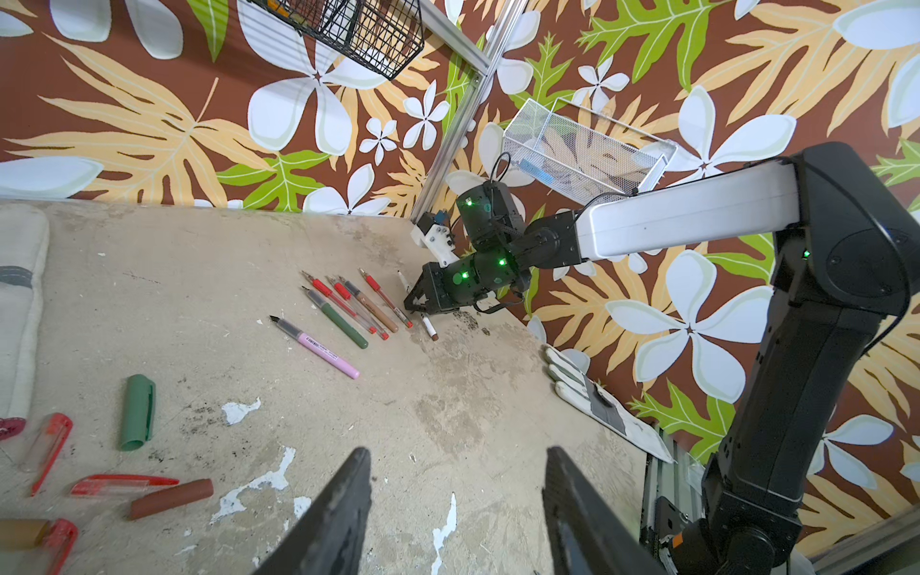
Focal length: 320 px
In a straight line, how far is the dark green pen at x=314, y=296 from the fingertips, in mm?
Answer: 397 millimeters
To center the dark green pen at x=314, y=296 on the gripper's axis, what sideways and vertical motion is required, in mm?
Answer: left 195 millimeters, then down 124 millimeters
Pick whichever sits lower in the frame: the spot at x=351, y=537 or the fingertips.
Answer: the spot at x=351, y=537
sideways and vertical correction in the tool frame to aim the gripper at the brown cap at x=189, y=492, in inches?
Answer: left 7.3 inches, then down 5.3 inches
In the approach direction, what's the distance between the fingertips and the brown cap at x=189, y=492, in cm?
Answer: 7.6 centimeters
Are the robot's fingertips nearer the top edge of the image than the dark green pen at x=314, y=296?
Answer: no
